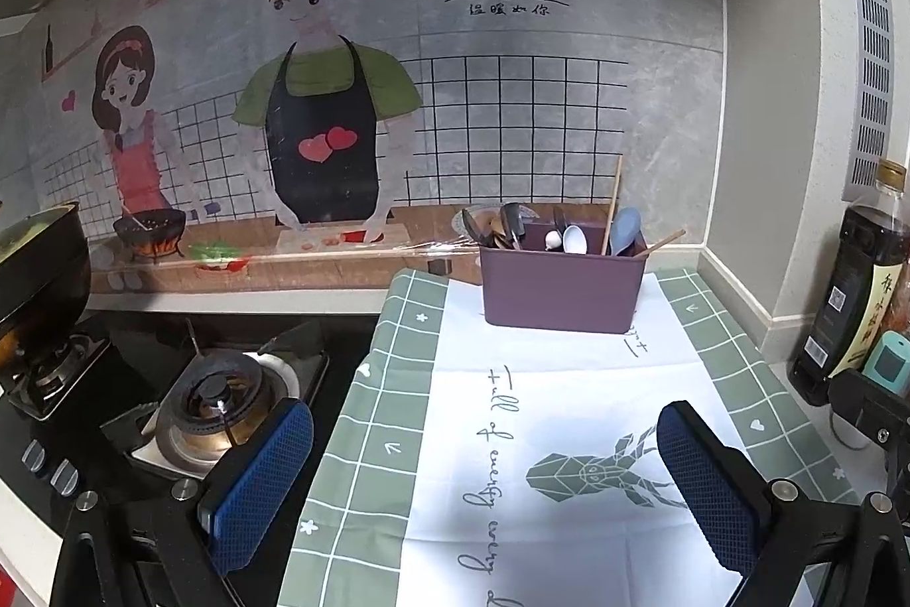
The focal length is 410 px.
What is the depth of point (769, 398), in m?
0.332
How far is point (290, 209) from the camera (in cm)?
53.7
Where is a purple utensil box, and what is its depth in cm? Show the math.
Pixel: (531, 288)
Edges: (481, 271), (641, 281)
Size in pixels = √((641 - 481)² + (281 - 271)²) = 160 px
True size ≈ 18.1 cm
Depth = focal length × true size / size in pixels = 410 × 18.1 / 160 = 46.4 cm
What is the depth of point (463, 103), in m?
0.469
